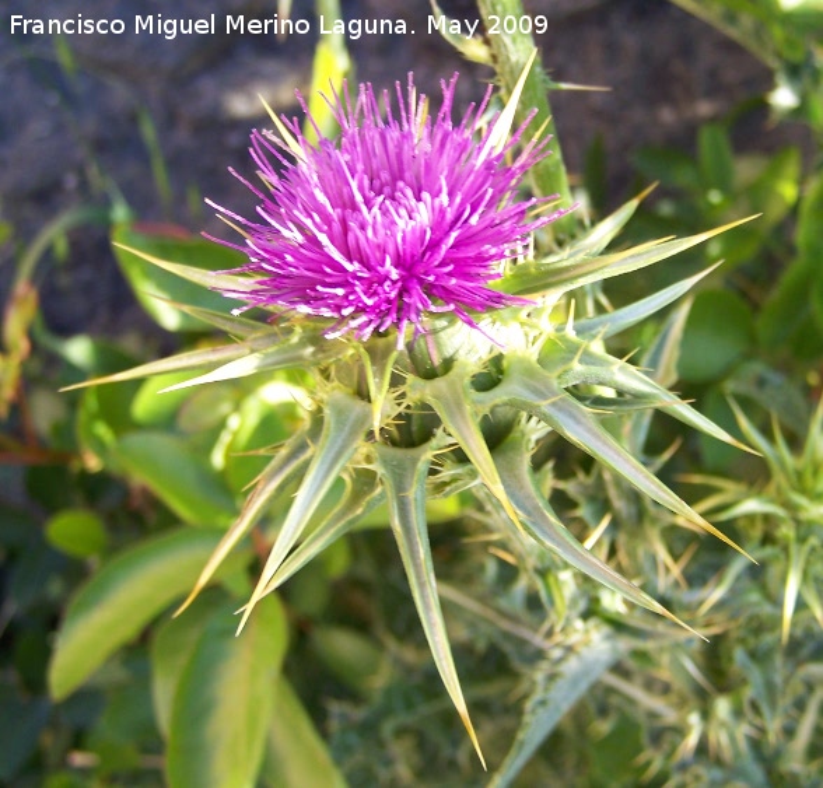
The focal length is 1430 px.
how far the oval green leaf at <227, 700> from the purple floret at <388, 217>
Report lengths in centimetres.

roughly 10.4 centimetres

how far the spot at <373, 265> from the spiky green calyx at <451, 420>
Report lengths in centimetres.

roughly 2.1 centimetres

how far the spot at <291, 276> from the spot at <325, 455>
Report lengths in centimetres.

roughly 2.3 centimetres

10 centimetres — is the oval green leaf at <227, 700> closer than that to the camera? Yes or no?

no

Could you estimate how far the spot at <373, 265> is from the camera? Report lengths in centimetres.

It's about 17.2 centimetres away.

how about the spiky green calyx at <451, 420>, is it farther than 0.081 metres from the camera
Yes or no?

yes

